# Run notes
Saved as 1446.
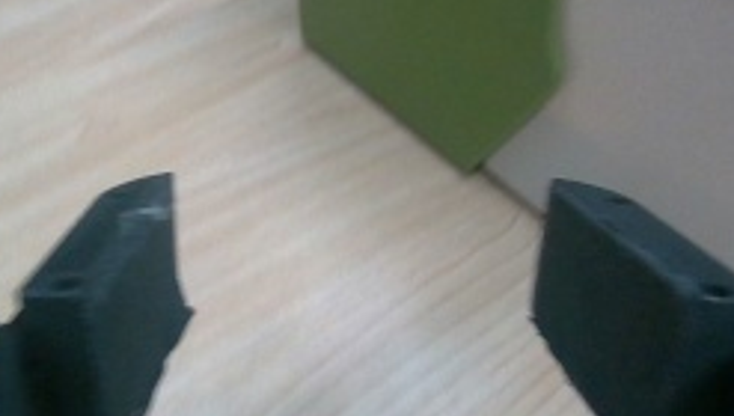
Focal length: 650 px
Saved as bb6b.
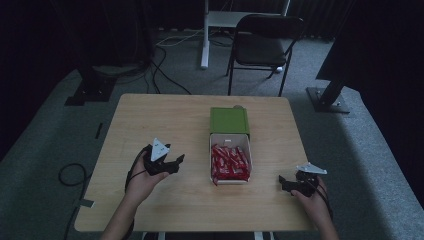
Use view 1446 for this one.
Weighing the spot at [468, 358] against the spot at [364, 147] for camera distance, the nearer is the spot at [468, 358].
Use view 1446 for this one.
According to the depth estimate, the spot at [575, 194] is 4 in from the camera.
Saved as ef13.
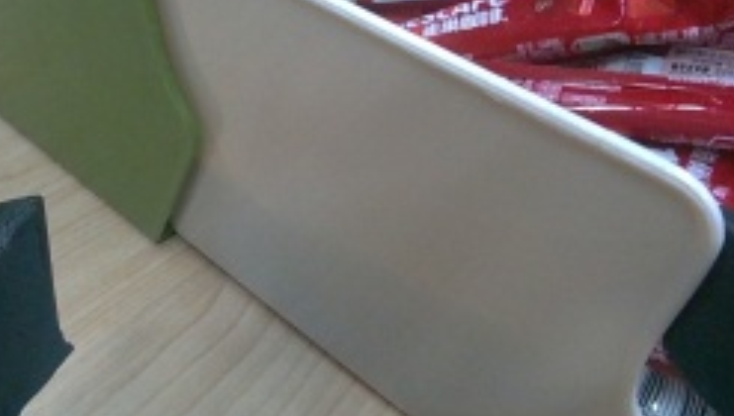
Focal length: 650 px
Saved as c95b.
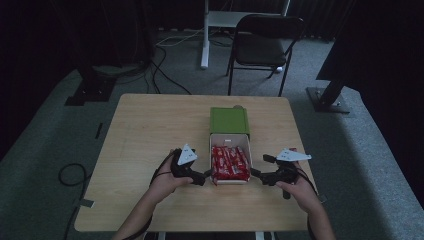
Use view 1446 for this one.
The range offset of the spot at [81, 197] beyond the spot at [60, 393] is 7 in.
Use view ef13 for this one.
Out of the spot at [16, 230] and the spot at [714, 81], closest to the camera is the spot at [16, 230].
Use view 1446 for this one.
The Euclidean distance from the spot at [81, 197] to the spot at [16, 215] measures 1 in.
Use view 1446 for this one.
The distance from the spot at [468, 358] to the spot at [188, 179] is 5 in.
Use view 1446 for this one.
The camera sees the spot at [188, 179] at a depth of 10 in.
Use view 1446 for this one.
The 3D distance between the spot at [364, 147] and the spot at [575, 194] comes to 7 in.
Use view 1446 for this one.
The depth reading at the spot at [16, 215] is 10 in.
